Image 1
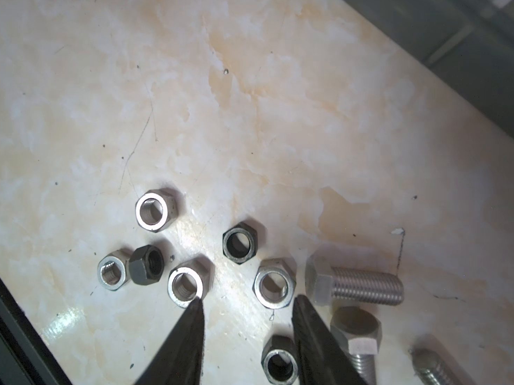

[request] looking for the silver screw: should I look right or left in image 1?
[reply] right
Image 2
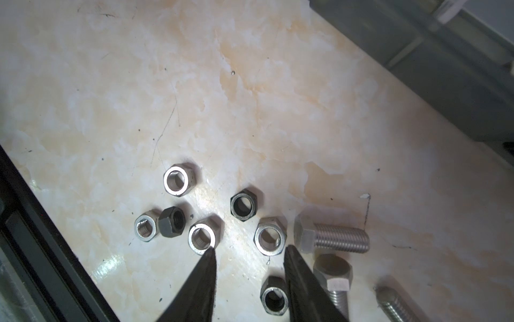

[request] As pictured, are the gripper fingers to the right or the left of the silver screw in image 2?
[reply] left
